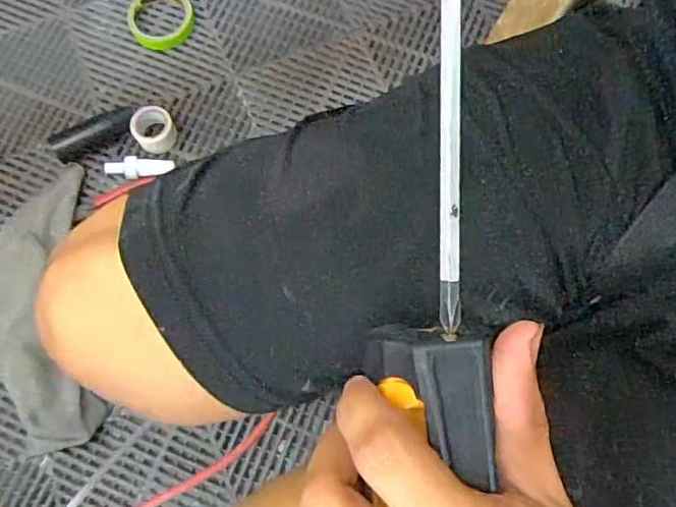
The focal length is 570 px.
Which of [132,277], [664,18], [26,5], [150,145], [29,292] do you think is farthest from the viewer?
[26,5]

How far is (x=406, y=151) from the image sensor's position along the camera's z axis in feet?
0.866

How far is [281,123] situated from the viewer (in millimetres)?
833

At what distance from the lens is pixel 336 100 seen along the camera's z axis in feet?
2.751

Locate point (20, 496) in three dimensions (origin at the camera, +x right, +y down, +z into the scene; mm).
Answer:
(-384, 294, 696)

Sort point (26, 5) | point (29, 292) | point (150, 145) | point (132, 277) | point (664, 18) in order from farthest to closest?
point (26, 5)
point (150, 145)
point (29, 292)
point (664, 18)
point (132, 277)

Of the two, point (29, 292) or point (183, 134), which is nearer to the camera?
point (29, 292)

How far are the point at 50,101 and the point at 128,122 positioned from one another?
5.50 inches

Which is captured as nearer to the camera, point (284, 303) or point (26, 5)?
point (284, 303)

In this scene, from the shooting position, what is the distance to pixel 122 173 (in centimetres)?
78.6

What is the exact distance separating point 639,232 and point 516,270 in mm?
66

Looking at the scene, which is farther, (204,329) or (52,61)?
(52,61)

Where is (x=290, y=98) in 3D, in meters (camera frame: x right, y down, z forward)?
(-0.069, -0.226, 0.838)

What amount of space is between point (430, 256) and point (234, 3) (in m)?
0.768

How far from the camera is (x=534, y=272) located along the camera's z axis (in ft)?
1.033

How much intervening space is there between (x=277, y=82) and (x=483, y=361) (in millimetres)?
732

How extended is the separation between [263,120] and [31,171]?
1.085ft

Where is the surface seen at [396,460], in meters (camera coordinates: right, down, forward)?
(0.016, 0.058, 0.161)

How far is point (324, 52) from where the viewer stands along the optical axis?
0.857m

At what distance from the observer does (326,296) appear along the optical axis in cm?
23.8

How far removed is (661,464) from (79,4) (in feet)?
3.097

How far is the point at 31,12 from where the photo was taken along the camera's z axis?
876mm

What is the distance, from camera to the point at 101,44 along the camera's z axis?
86.0cm
